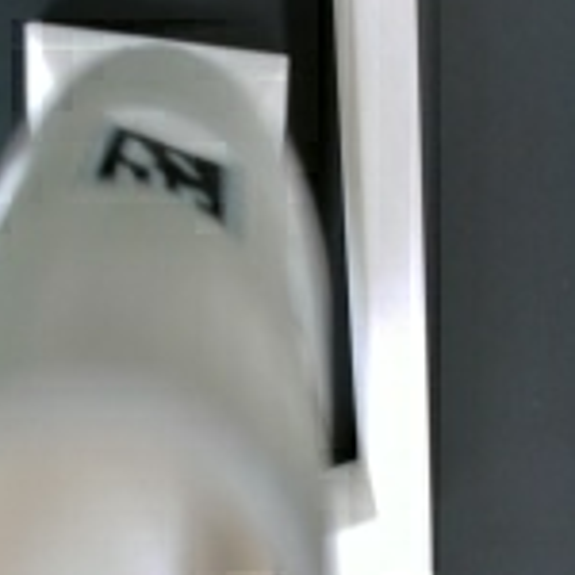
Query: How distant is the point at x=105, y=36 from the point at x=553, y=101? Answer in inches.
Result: 7 in.
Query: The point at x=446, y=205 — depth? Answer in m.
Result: 0.24 m.
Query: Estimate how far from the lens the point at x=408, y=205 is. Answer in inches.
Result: 8 in.
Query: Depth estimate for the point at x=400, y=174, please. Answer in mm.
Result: 199 mm.
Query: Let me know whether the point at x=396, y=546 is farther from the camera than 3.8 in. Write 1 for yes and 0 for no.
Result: 1
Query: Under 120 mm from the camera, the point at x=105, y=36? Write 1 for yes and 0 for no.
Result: 0
